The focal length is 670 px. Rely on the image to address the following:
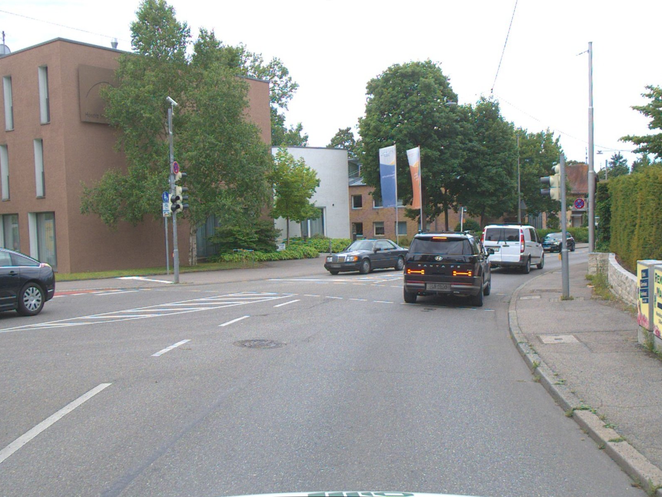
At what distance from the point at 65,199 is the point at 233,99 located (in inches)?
341

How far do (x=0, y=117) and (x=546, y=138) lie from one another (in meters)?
50.1

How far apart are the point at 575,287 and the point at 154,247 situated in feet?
69.9

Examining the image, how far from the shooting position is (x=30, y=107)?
1226 inches

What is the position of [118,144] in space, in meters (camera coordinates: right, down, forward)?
(-10.19, -4.74, 31.85)

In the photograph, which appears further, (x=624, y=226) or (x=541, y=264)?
(x=541, y=264)

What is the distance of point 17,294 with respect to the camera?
44.1 ft

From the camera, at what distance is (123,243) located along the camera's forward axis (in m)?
32.1

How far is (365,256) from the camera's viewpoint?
1058 inches

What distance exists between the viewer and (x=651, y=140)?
20.7 metres

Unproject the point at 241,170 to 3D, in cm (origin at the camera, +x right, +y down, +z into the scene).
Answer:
(-398, -332, 2978)

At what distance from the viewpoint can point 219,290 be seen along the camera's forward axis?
65.9 feet

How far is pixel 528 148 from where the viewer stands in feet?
208

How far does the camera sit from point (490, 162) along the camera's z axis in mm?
51671

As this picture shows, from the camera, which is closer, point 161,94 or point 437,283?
point 437,283

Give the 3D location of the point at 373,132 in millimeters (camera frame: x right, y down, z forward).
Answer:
(3090, -7944, 48147)

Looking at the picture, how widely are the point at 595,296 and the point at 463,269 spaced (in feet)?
12.5

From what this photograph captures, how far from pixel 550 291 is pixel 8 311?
44.7 ft

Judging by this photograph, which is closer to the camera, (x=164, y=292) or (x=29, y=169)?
(x=164, y=292)

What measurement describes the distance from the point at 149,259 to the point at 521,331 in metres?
25.2

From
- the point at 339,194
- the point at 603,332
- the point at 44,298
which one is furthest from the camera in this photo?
the point at 339,194

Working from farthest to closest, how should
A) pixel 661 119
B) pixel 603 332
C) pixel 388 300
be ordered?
pixel 661 119 → pixel 388 300 → pixel 603 332

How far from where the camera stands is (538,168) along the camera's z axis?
6326 centimetres
